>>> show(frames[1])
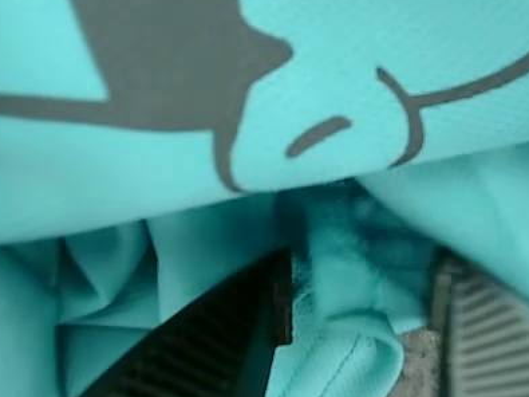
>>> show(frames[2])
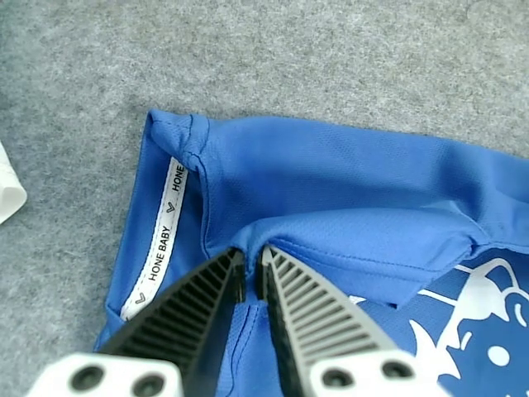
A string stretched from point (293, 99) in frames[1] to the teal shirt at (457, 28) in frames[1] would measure twenty-three millimetres.
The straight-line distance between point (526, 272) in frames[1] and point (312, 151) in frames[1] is fifty millimetres.
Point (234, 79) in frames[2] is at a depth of one hundred ninety-two millimetres.
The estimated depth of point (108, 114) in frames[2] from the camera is one hundred seventy-nine millimetres.
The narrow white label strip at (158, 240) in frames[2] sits one hundred sixty-six millimetres from the camera.
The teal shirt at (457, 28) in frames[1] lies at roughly seventy-seven millimetres from the camera.
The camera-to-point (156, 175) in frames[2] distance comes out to one hundred seventy-two millimetres.
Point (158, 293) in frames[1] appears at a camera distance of one hundred twenty-nine millimetres.
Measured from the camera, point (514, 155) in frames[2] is two hundred twenty millimetres away.
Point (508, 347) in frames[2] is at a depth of one hundred eighty-four millimetres.
